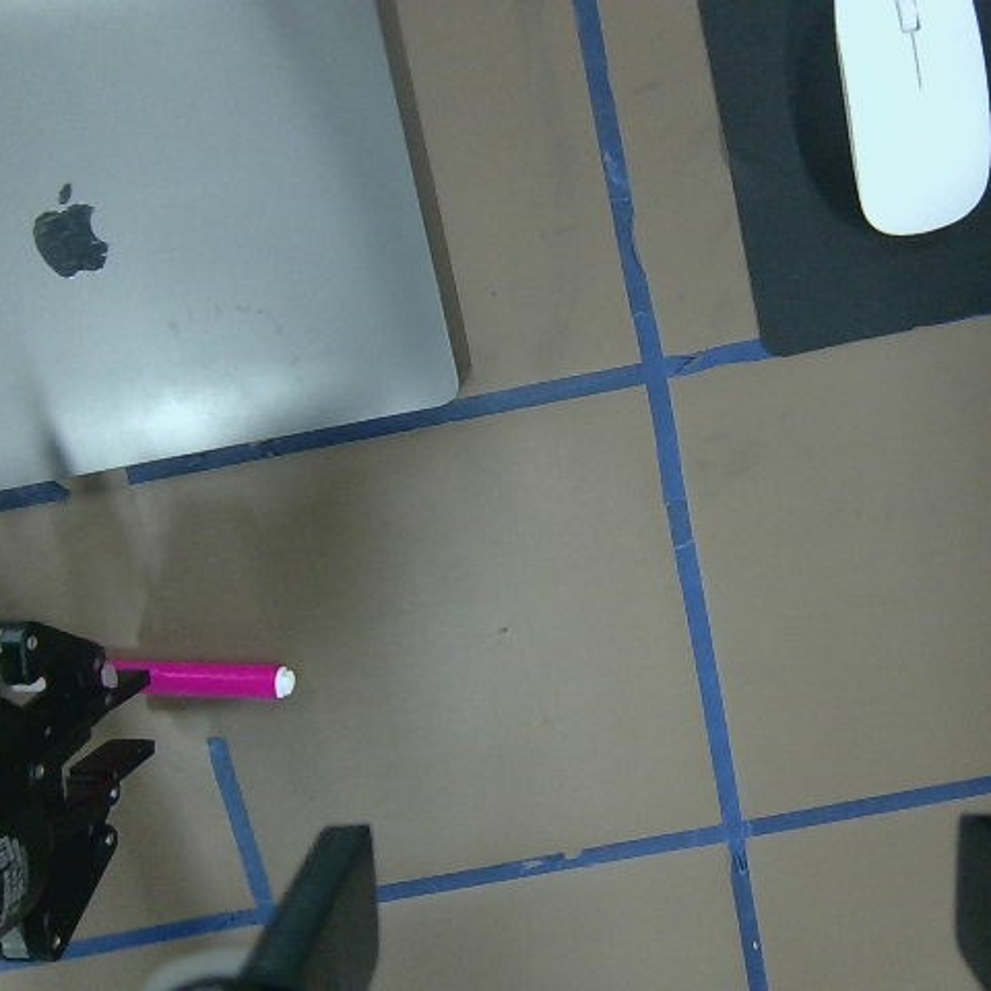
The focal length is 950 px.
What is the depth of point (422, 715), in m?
0.477
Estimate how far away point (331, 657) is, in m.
0.469
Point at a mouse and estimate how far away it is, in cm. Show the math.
Pixel: (915, 114)
Edges: (848, 121), (989, 103)
Size in pixels = √((989 - 848)² + (121 - 103)²) = 142 px
Physical size ≈ 6.0 cm
Depth = focal length · physical size / size in pixels = 950 · 6.0 / 142 = 40.1 cm
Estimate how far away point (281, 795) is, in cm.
48.5
